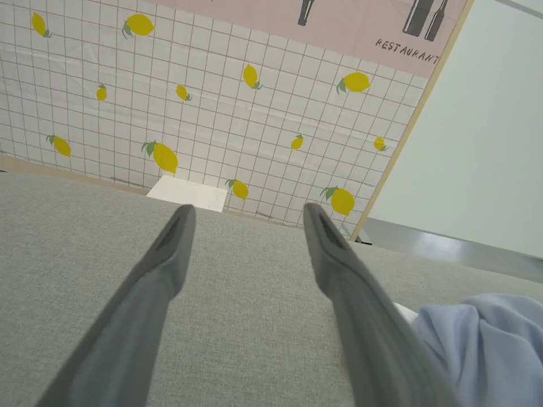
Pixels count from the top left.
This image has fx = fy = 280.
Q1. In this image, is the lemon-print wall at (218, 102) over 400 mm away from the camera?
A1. Yes.

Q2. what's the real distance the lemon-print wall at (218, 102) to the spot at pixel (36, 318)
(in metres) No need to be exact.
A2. 0.69 m.

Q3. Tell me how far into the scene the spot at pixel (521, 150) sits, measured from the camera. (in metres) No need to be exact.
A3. 1.06 m.

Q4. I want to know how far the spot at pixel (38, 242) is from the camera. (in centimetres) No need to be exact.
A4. 24 cm.

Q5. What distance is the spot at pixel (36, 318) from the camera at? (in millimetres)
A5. 182 mm.

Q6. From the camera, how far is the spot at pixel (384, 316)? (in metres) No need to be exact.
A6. 0.07 m.

